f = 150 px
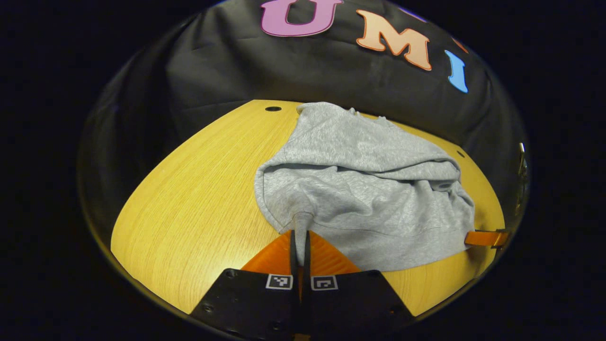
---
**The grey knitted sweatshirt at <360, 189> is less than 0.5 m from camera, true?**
Yes.

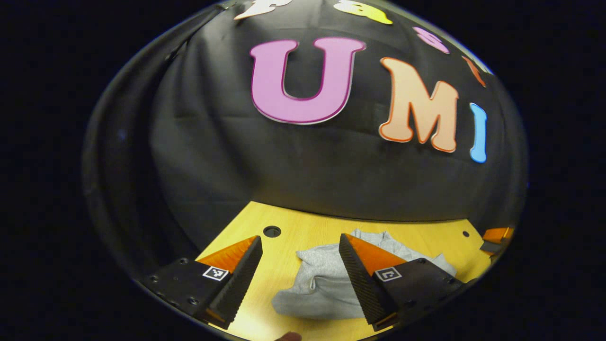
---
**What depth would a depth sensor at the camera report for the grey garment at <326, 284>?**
0.225 m.

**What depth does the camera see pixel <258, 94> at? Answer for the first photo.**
0.512 m.

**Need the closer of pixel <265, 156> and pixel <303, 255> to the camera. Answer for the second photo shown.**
Pixel <303, 255>.

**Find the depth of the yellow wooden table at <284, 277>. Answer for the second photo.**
0.259 m.

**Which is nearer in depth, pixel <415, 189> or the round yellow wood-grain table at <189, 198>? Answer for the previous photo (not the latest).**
The round yellow wood-grain table at <189, 198>.

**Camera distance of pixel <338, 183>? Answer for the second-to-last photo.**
0.188 m.

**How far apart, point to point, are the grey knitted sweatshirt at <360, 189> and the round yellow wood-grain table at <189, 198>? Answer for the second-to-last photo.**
0.228 m.

